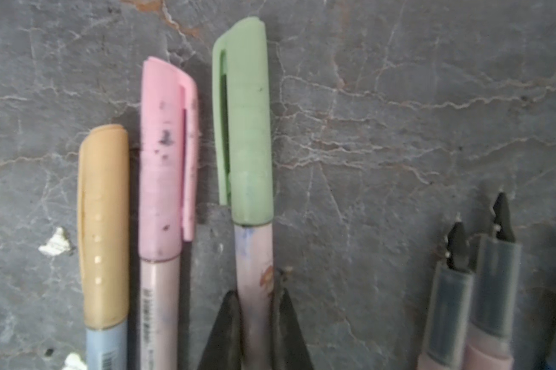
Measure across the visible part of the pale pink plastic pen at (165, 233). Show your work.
Actual span: about 1.6 cm
Edge pixels: (139, 233), (193, 234)
Apparent span = sqrt((193 - 139)^2 + (234 - 233)^2) = 54 px
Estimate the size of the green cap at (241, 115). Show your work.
Actual span: about 5.8 cm
Edge pixels: (238, 22), (245, 225)
Apparent span = sqrt((245 - 238)^2 + (225 - 22)^2) = 203 px
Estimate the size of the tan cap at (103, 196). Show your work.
Actual span: about 5.8 cm
Edge pixels: (103, 125), (103, 328)
Apparent span = 328 - 125 = 203 px
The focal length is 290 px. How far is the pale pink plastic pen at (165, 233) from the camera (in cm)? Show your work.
Depth = focal length * actual span / apparent span = 290 * 1.6 / 54 = 8.6 cm
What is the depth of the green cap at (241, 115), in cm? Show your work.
Depth = focal length * actual span / apparent span = 290 * 5.8 / 203 = 8.3 cm
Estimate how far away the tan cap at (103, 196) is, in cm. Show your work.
Depth = focal length * actual span / apparent span = 290 * 5.8 / 203 = 8.3 cm
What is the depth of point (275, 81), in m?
0.097
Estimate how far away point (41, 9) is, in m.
0.101
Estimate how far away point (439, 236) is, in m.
0.096
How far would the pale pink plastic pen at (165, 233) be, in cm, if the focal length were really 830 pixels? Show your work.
Depth = focal length * actual span / apparent span = 830 * 1.6 / 54 = 24.6 cm
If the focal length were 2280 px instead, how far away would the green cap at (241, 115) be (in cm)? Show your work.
Depth = focal length * actual span / apparent span = 2280 * 5.8 / 203 = 65.1 cm
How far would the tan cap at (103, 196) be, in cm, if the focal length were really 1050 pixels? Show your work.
Depth = focal length * actual span / apparent span = 1050 * 5.8 / 203 = 30.0 cm
